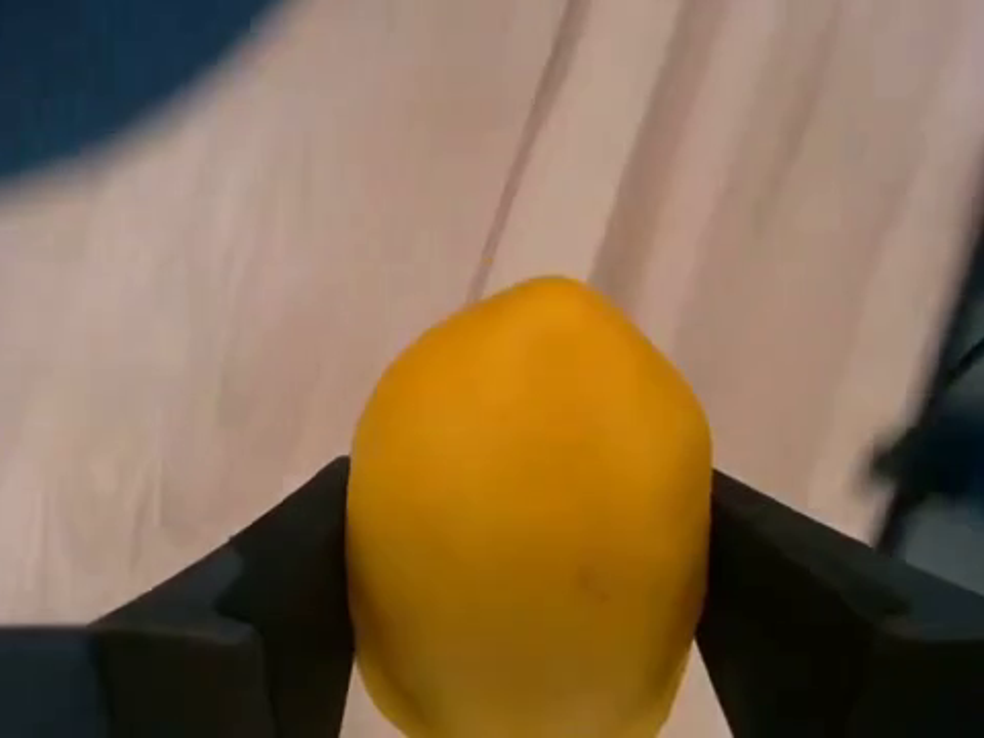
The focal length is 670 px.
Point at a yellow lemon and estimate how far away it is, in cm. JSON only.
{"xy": [531, 484], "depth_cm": 7.8}
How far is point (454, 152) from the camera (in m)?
0.262
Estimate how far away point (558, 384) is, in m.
0.081
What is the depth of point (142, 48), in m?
0.231
